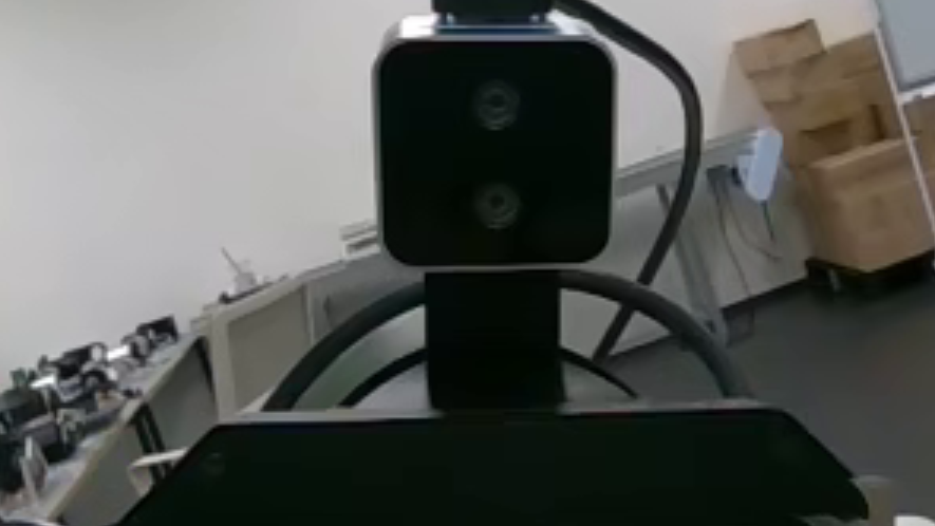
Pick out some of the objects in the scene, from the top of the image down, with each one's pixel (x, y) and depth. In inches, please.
- brown cardboard box: [774, 49]; 211.0 in
- brown cardboard box: [854, 58]; 207.3 in
- brown cardboard box: [879, 226]; 198.2 in

